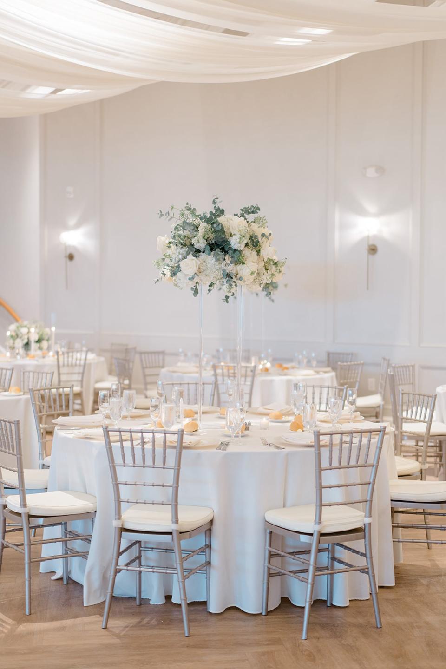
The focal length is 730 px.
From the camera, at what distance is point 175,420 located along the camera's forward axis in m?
4.13

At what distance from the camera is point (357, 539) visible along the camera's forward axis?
3.53 meters

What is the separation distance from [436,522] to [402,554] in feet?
2.50

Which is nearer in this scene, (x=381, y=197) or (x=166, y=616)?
(x=166, y=616)

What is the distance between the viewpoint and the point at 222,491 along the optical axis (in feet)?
12.1

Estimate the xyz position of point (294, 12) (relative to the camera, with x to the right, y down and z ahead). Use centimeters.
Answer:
(38, -169, 384)

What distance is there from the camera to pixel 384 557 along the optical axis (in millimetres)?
3971

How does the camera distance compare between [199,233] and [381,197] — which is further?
[381,197]

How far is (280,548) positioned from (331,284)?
5.39 m

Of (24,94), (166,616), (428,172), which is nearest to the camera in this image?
(166,616)

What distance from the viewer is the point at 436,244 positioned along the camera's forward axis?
8203 mm

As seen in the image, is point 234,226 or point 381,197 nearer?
point 234,226

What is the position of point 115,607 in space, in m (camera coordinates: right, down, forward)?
(-0.55, 1.40, 3.75)

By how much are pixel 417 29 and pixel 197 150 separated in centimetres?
574

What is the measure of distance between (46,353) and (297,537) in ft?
18.4

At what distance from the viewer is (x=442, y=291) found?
8.16 meters

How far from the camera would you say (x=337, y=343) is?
28.9ft

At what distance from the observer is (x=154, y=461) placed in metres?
3.53

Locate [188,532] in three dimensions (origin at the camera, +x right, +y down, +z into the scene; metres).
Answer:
(-0.16, 0.94, 3.48)

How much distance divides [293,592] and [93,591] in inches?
40.7

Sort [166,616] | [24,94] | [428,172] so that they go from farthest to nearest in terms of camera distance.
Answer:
[428,172] > [24,94] > [166,616]

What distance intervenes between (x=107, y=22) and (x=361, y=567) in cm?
314

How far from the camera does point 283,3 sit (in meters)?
3.74
